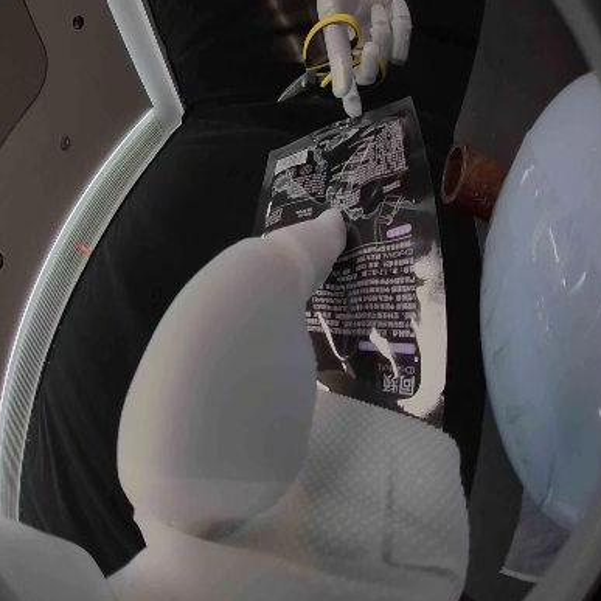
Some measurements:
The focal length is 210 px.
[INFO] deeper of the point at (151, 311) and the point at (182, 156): the point at (182, 156)
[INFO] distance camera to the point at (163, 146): 105.1 cm
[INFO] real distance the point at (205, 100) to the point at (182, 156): 38.1 cm
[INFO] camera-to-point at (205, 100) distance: 102.6 cm
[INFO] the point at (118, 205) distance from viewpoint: 90.2 cm
